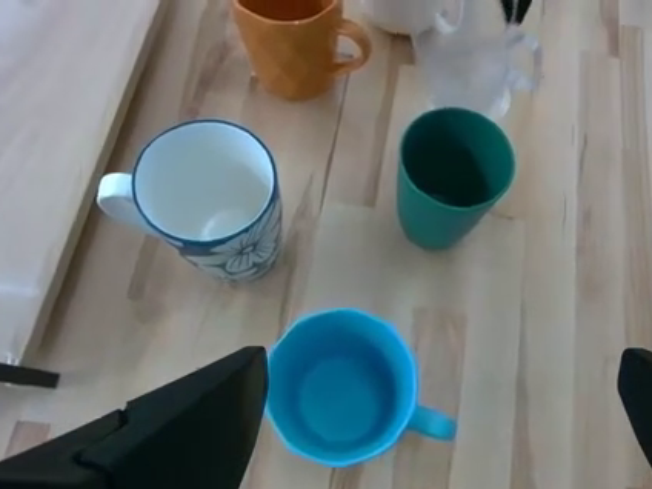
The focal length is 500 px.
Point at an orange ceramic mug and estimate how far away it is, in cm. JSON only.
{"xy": [292, 29], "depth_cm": 36.0}
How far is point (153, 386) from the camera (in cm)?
35.7
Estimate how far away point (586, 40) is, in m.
0.508
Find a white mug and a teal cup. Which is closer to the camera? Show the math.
White mug: pixel (197, 197), depth: about 31.5 cm
Teal cup: pixel (455, 151), depth: about 37.5 cm
Depths: 31.5 < 37.5
Closer: white mug
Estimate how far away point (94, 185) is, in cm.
36.0
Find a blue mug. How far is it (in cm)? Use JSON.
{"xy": [343, 408], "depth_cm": 36.3}
